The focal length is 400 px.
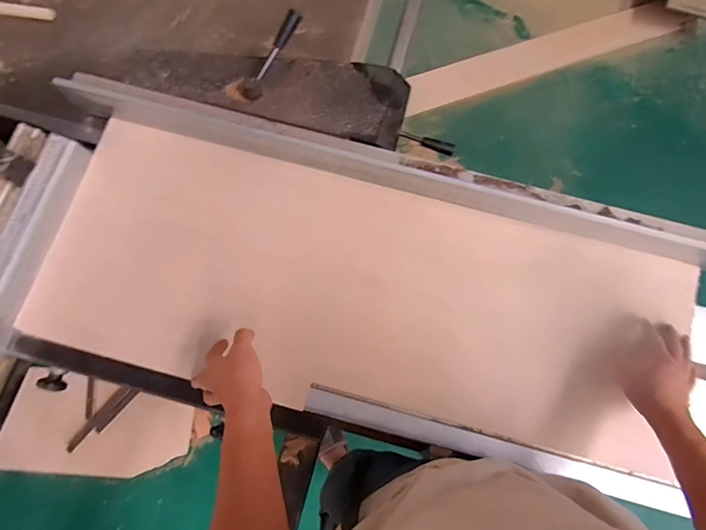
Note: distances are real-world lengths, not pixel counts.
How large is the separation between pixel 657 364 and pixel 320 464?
3.208 ft

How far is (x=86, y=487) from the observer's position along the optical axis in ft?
4.252

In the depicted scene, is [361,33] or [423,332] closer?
[423,332]

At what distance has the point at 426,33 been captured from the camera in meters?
1.911

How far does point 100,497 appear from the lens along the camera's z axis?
1.296 m

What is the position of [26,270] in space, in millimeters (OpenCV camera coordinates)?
(-507, 8, 634)

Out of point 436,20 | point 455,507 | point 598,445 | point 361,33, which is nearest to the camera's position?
point 455,507

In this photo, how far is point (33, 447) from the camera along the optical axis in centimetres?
126.8

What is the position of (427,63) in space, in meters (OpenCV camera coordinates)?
(0.381, -1.015, 2.000)

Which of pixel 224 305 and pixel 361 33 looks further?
pixel 361 33

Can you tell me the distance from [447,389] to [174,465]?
110.4cm

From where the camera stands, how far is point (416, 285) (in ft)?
2.241

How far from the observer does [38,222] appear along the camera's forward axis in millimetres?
651

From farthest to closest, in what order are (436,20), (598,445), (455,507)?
1. (436,20)
2. (598,445)
3. (455,507)

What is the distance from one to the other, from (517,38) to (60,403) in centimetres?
226.7

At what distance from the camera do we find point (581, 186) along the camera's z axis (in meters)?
1.773

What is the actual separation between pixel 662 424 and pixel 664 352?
11.1 centimetres

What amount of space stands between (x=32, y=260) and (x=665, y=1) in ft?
8.316

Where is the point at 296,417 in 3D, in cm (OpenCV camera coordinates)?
(-8.5, 23.3, 61.0)

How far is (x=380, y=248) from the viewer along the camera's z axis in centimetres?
68.4

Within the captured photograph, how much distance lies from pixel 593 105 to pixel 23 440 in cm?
238.4

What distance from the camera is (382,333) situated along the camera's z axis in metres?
0.677
